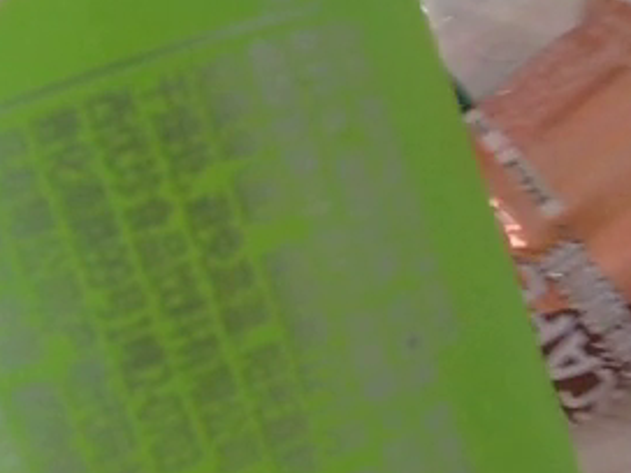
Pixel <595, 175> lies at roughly 0.149 m from the camera.
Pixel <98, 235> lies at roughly 0.037 m from the camera.
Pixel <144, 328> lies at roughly 0.038 m from the camera.
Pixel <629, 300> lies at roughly 0.151 m from the camera.
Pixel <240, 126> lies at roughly 0.039 m from the camera.
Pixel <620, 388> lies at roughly 0.161 m from the camera.
